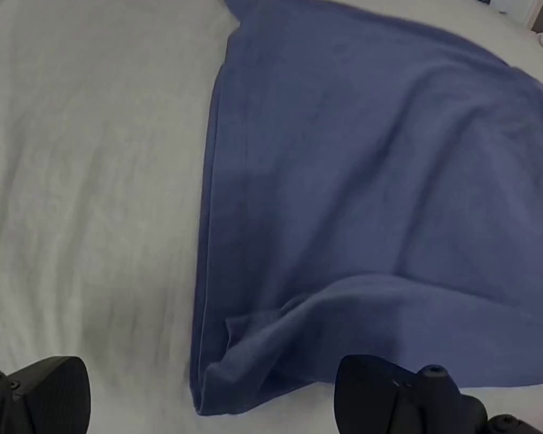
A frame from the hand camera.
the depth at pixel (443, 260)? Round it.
7 inches
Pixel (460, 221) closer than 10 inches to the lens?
yes
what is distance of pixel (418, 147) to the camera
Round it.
9 inches
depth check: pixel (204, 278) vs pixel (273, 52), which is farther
pixel (273, 52)
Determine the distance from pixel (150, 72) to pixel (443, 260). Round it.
10 inches
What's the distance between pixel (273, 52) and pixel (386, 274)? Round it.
8 inches
